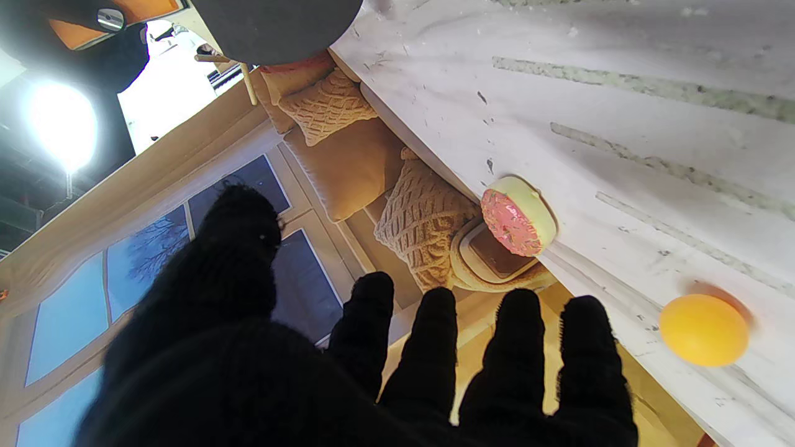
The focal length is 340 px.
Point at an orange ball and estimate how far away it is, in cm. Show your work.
Position in the image: (704, 329)
Edges: (688, 362), (720, 298)
Size in pixels = sqrt((720 - 688)**2 + (362 - 298)**2) = 72 px
True size ~ 3.9 cm
Distance from the camera = focal length * true size / size in pixels = 340 * 3.9 / 72 = 18.4 cm
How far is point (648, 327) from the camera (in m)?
0.287
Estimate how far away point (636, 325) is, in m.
0.302
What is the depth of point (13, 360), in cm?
68.4
